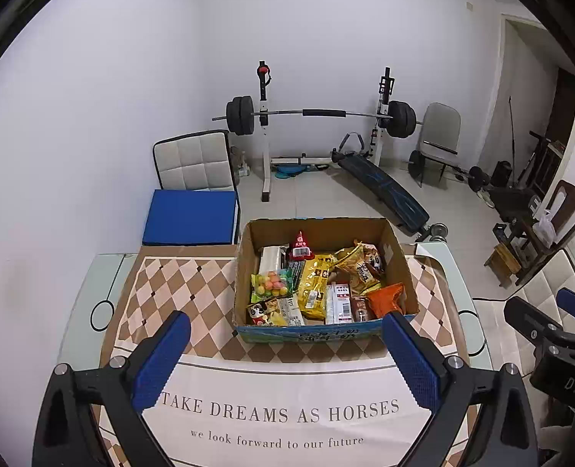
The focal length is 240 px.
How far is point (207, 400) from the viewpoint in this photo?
349 mm

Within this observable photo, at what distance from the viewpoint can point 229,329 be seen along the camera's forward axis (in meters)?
0.46

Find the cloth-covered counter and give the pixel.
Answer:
[283,420]

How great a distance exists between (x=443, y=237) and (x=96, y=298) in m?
1.99

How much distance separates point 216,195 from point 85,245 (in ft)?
2.13

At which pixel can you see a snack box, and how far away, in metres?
(323, 334), 0.387 metres

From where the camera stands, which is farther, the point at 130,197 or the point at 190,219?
the point at 190,219

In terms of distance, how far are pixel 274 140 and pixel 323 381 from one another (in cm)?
202.7

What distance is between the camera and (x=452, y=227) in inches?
64.67

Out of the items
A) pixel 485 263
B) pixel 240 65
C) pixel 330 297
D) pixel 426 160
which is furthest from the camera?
pixel 426 160

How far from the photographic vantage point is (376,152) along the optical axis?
1880 millimetres

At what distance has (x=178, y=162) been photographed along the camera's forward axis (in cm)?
103.5

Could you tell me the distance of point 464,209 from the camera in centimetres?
181.2

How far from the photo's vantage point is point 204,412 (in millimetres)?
330

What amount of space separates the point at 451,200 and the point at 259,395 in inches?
93.68

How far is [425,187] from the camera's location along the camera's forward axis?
2.03 meters

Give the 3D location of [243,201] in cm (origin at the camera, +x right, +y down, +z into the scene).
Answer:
(-36.5, -26.2, 191.4)

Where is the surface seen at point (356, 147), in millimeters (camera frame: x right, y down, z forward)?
(653, -815, 2061)

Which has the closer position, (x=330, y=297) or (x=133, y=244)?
(x=330, y=297)
